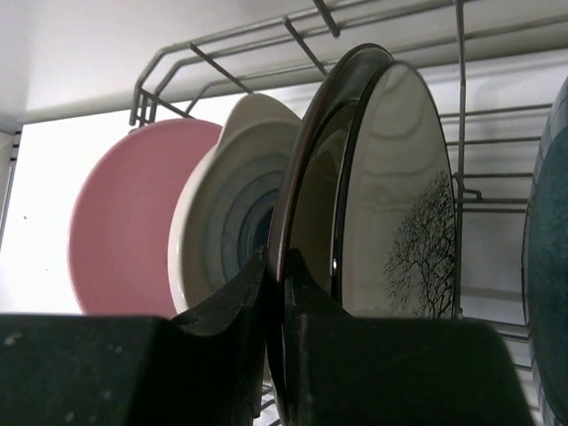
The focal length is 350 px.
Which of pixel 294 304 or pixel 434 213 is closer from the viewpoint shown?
pixel 294 304

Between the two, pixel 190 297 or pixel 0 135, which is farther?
pixel 0 135

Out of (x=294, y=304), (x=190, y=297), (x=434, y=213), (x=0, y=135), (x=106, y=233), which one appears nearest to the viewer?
(x=294, y=304)

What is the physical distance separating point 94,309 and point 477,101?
0.356 metres

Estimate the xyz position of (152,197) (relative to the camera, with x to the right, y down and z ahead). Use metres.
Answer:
(-0.108, -0.010, 0.268)

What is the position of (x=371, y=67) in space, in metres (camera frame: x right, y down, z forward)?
(0.039, -0.070, 0.171)

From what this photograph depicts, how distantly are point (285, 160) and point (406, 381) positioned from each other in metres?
0.233

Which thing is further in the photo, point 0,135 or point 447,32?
point 0,135

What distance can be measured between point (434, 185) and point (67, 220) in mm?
592

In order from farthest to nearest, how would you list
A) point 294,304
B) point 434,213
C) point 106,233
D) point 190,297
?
1. point 434,213
2. point 106,233
3. point 190,297
4. point 294,304

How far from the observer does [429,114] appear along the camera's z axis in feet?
0.764

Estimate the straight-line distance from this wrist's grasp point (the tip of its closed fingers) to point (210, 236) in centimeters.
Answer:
7.5

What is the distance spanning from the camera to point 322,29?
247mm

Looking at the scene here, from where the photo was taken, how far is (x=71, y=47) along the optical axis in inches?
14.67

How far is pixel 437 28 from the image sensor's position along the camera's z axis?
25.1 cm

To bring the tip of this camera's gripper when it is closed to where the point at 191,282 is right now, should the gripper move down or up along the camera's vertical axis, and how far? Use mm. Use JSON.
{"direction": "down", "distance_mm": 21}

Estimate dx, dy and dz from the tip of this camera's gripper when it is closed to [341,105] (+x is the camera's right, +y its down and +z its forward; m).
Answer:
(0.028, -0.066, 0.007)

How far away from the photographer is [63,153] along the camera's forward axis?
62.4 cm

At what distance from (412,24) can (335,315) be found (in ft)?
0.810

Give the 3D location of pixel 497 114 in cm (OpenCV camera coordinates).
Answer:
(18.5, -8.7, 31.0)

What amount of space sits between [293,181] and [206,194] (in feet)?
0.345

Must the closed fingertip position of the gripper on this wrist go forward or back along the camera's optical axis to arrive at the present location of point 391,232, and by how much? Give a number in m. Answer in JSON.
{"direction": "forward", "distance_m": 0.048}

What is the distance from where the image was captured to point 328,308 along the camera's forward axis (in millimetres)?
82

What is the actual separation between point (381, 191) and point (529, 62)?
24.2 cm

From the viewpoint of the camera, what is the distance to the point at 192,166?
11.25 inches

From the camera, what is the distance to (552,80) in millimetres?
294

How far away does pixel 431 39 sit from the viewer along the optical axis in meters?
0.252
